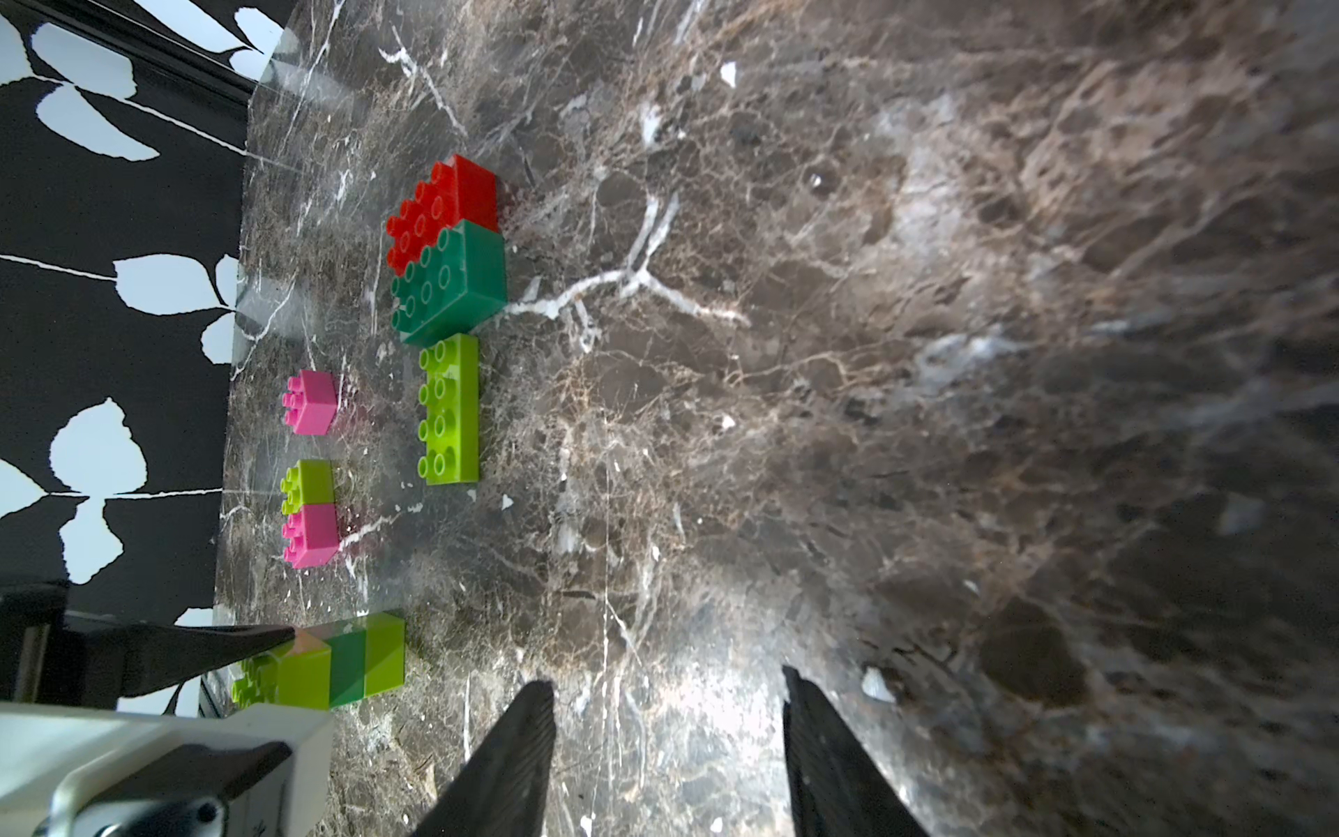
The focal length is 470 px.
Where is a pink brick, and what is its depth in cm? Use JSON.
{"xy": [309, 399], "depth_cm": 32.8}
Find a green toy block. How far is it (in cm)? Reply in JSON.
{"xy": [448, 291], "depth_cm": 20.1}
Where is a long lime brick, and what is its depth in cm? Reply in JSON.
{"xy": [448, 431], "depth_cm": 21.2}
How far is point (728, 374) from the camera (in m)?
0.134
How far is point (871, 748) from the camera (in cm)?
10.5
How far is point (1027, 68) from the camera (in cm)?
9.4
